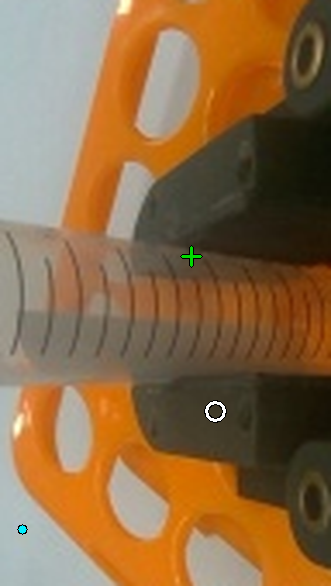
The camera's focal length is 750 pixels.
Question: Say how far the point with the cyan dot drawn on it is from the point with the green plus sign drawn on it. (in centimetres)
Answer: 18.1

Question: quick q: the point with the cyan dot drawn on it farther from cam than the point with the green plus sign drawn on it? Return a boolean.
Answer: True

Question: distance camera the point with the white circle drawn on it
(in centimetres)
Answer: 8.1

